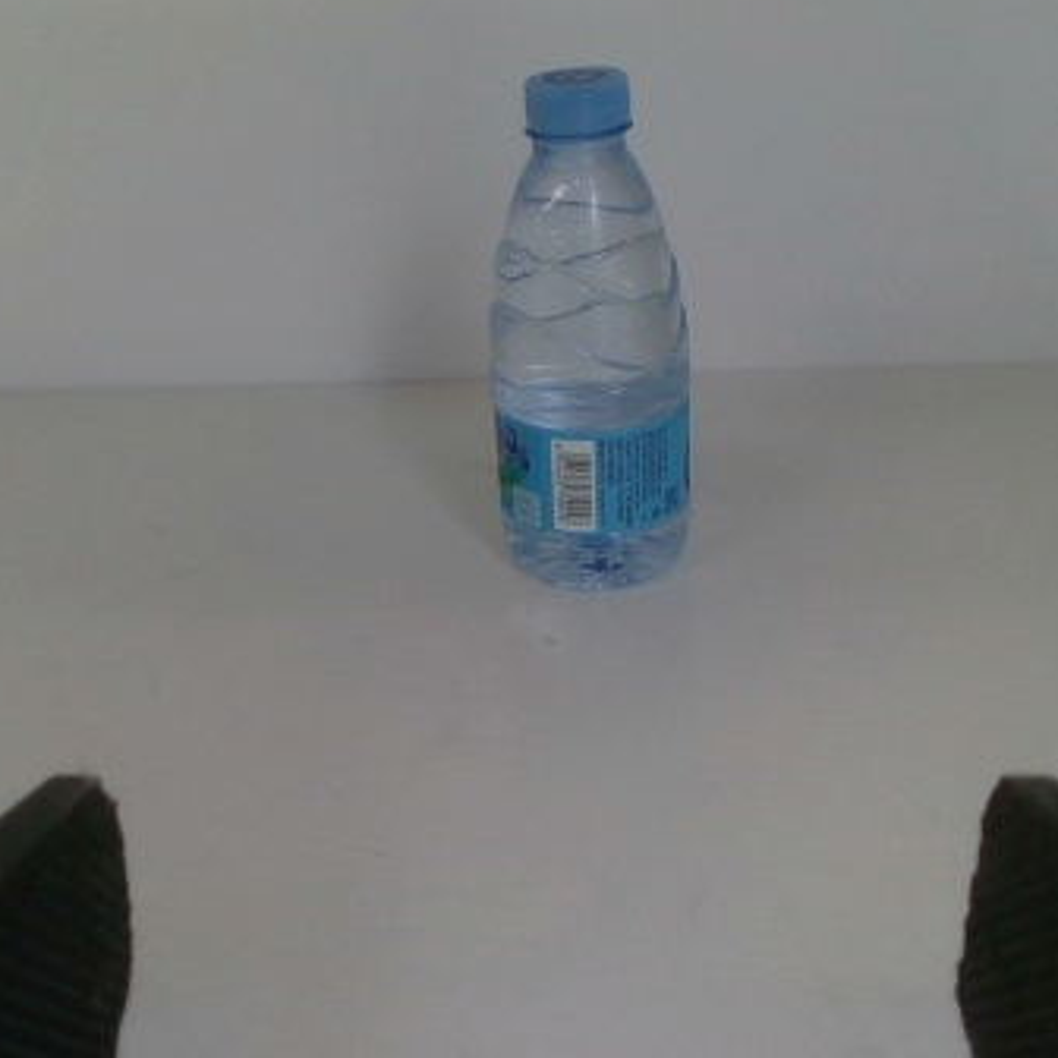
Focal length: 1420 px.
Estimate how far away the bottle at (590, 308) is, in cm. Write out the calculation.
True size ~ 17.0 cm
Edges: (590, 67), (590, 587)
Size in pixels = 587 - 67 = 520 px
Depth = focal length * true size / size in pixels = 1420 * 17.0 / 520 = 46.4 cm
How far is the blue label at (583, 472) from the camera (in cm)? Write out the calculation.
True size ~ 6.4 cm
Edges: (498, 477), (687, 467)
Size in pixels = sqrt((687 - 498)**2 + (477 - 467)**2) = 189 px
Depth = focal length * true size / size in pixels = 1420 * 6.4 / 189 = 48.1 cm
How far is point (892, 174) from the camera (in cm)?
60.2
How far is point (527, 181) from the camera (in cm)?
44.5
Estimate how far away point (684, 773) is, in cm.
40.0
